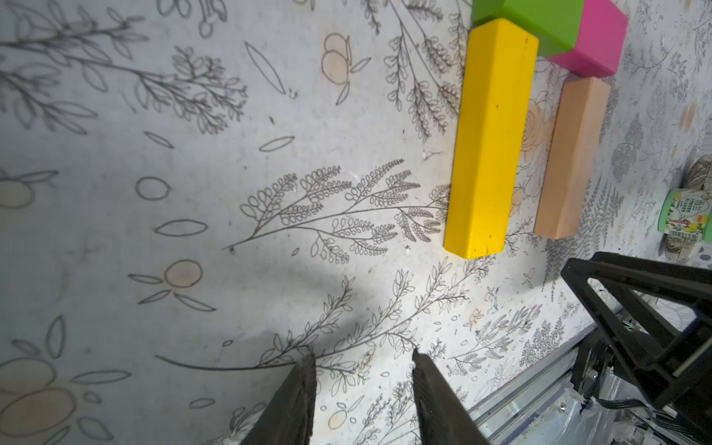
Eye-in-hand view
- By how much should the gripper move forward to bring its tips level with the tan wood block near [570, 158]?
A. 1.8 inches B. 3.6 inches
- B. 3.6 inches
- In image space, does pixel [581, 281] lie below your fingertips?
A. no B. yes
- A. no
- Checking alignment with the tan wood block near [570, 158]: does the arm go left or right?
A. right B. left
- A. right
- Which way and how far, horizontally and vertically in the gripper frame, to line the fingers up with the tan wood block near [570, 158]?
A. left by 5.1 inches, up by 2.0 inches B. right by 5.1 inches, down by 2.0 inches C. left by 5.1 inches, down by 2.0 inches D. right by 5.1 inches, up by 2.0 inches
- D. right by 5.1 inches, up by 2.0 inches
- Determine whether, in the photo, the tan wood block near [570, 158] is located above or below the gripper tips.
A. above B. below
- A. above
